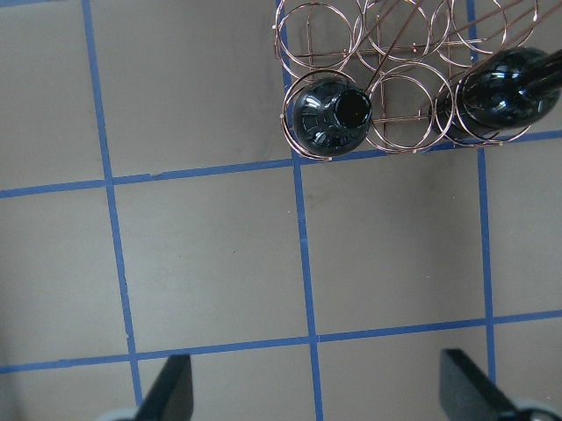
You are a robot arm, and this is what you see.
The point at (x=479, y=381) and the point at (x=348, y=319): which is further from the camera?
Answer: point at (x=348, y=319)
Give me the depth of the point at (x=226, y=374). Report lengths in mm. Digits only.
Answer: 556
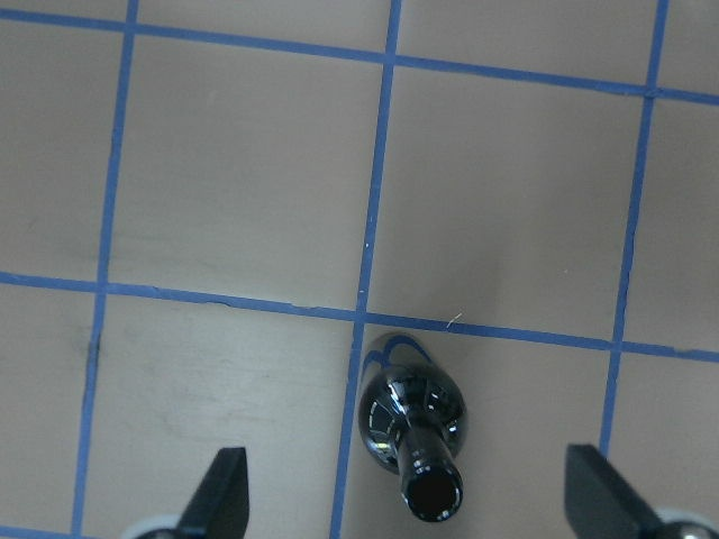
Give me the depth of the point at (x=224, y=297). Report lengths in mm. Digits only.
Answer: 484
